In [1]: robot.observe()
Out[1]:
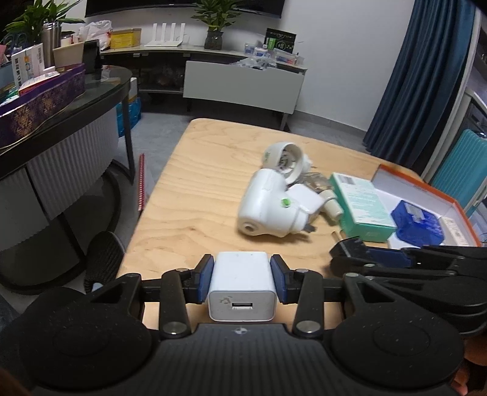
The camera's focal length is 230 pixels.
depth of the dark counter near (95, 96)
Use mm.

315 millimetres

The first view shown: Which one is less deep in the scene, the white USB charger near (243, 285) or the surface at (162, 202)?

the white USB charger near (243, 285)

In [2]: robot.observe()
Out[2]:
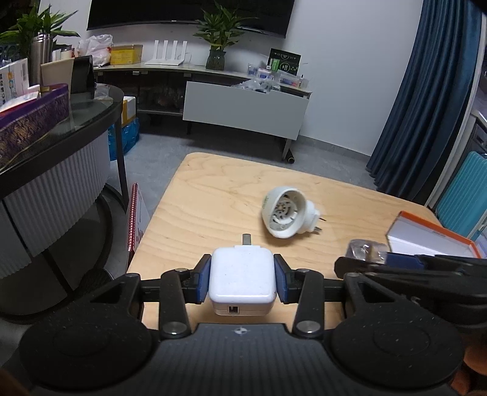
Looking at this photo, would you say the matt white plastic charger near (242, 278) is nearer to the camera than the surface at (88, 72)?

yes

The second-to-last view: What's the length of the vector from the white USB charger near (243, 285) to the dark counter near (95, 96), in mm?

418 millimetres

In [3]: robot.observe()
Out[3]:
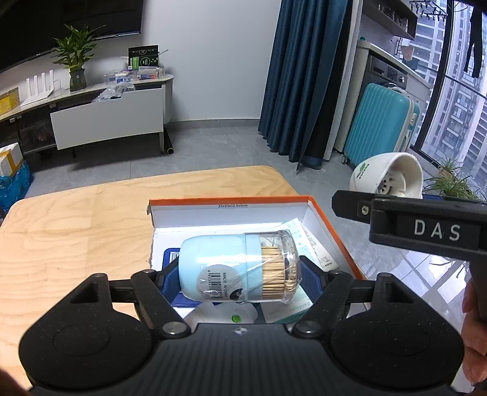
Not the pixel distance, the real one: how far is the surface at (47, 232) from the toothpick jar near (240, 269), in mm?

307 millimetres

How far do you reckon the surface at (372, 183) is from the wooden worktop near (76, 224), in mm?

355 millimetres

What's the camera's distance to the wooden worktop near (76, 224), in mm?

264 millimetres

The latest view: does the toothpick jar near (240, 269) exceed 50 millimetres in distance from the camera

yes

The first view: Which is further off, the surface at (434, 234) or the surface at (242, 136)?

the surface at (242, 136)

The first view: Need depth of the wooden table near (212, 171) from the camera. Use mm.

297 millimetres

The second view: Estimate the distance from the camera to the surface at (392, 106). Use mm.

1293 millimetres

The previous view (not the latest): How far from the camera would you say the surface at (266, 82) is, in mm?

996 millimetres

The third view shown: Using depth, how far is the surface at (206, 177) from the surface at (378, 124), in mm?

1168 millimetres

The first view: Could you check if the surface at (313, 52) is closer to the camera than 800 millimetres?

no

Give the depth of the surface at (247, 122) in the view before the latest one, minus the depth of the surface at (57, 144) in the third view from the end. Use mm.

756 millimetres

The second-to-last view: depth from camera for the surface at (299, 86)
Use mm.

1094 millimetres

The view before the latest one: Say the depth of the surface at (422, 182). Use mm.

952 millimetres

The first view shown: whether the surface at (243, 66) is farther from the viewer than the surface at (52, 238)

yes

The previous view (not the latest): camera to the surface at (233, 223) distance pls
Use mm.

259 millimetres

